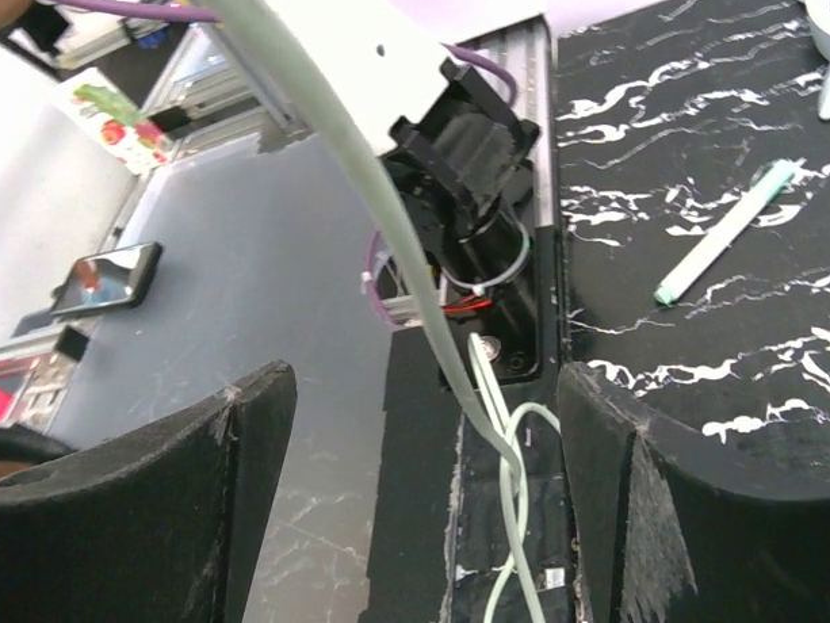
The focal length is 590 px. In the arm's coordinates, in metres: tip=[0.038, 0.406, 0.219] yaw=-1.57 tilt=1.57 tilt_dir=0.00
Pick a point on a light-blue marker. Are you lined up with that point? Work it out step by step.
Light-blue marker: at (741, 216)
Spot straight below the gripper: (597, 575)
Error right in the image ≈ 0.127 m
Error up in the image ≈ 0.191 m
Image right, in the arm's axes = (cos(yaw), sin(yaw)) = (cos(-1.57), sin(-1.57)) = (0.001, -1.000)
Image up, in the arm's axes = (-sin(yaw), cos(yaw)) = (1.000, 0.001)
Move = error right · image right + error up · image up = 0.127 · (0.001, -1.000) + 0.191 · (1.000, 0.001) = (0.191, -0.127) m
New position = tip + move = (0.038, 0.406) + (0.191, -0.127) = (0.229, 0.279) m
Distance to move = √(0.191² + (-0.127)²) = 0.229 m
Lined up (within 0.02 m)? 0.229 ≥ 0.02, so no
